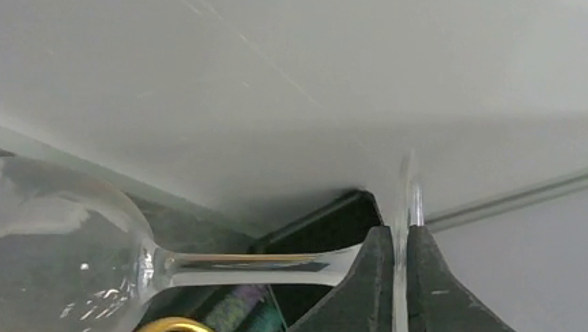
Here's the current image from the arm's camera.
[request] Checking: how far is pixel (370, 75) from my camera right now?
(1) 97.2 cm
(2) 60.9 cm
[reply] 2
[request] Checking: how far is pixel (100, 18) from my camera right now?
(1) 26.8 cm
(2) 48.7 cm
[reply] 2
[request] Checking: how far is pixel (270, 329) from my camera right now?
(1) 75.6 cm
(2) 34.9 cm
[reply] 1
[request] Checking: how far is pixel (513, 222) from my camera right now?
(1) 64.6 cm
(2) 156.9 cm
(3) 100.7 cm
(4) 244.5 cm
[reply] 3
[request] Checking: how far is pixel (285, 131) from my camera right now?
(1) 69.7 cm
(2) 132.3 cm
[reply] 1
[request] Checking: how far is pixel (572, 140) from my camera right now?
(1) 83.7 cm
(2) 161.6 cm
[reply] 1
